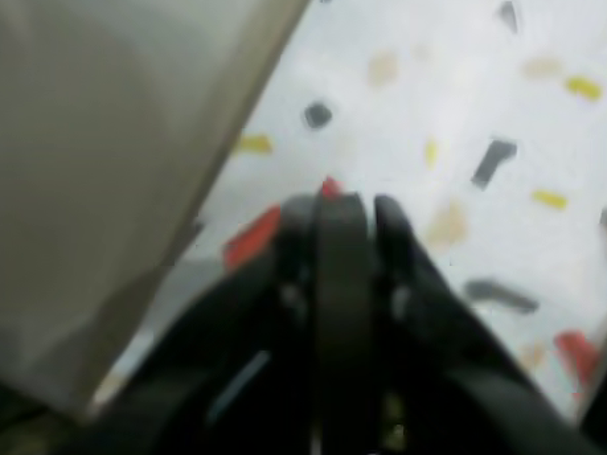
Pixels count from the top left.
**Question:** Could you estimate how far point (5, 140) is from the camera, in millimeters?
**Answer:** 201

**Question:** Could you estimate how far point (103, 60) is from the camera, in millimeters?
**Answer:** 201

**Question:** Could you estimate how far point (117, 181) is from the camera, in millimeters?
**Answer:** 197

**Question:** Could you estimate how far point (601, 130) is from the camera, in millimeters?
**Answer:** 184

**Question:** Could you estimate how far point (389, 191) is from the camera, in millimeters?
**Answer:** 184

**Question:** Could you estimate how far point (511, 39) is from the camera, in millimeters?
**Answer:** 187

